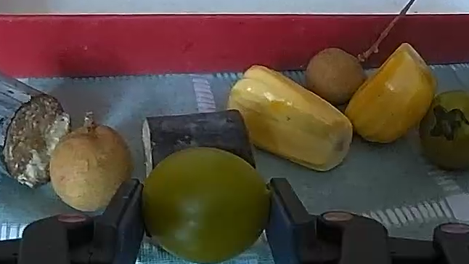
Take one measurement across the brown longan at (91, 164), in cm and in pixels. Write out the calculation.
Real size ≈ 3.1 cm
Endpoints: (59, 199), (120, 134)
Size in the image = √((120 - 59)² + (199 - 134)²) = 89 px
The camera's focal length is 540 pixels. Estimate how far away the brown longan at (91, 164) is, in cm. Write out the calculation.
Distance = focal length × real size / size in the image = 540 × 3.1 / 89 = 18.8 cm
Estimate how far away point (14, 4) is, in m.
0.302
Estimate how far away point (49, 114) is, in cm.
19.4
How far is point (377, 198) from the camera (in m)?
0.198
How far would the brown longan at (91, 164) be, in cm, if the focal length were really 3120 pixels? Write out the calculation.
Distance = focal length × real size / size in the image = 3120 × 3.1 / 89 = 108.7 cm
